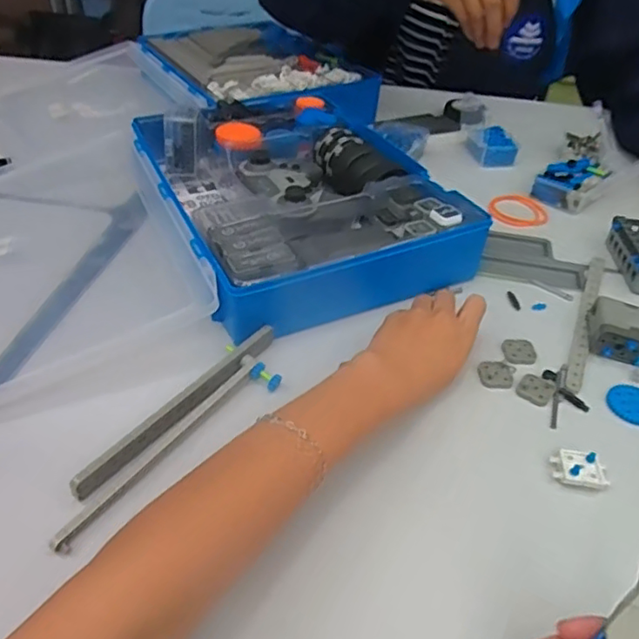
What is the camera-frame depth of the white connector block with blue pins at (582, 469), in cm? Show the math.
Edges: (549, 466), (606, 472)
True size across the view ≈ 4.0 cm
Size in the image = √((606 - 549)² + (472 - 466)²) = 57 px
Focal length ≈ 580 px
Distance from the camera = focal length · true size / size in the image = 580 · 4.0 / 57 = 40.7 cm
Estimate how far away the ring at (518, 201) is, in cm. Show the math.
Edges: (488, 211), (546, 211)
True size across the view ≈ 6.8 cm
Size in the image = 546 - 488 = 58 px
Distance from the camera = focal length · true size / size in the image = 580 · 6.8 / 58 = 68.0 cm
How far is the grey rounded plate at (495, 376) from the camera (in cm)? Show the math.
Edges: (476, 371), (514, 371)
True size across the view ≈ 3.1 cm
Size in the image = 514 - 476 = 38 px
Distance from the camera = focal length · true size / size in the image = 580 · 3.1 / 38 = 47.3 cm
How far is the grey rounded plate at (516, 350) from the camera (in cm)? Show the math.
Edges: (502, 352), (536, 352)
True size across the view ≈ 2.9 cm
Size in the image = 536 - 502 = 34 px
Distance from the camera = focal length · true size / size in the image = 580 · 2.9 / 34 = 49.5 cm
